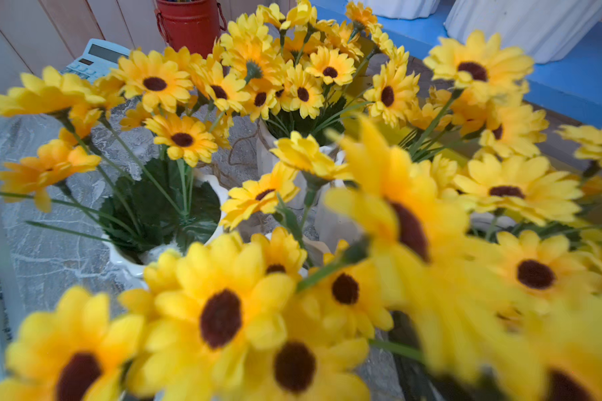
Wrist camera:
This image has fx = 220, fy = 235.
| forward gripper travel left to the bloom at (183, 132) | 3.0 inches |
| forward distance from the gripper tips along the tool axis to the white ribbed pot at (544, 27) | 5.2 inches |
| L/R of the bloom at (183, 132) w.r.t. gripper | left |
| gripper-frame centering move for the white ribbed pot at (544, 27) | right 7.3 inches; up 4.6 inches |
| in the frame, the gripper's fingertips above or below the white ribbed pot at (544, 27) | below |
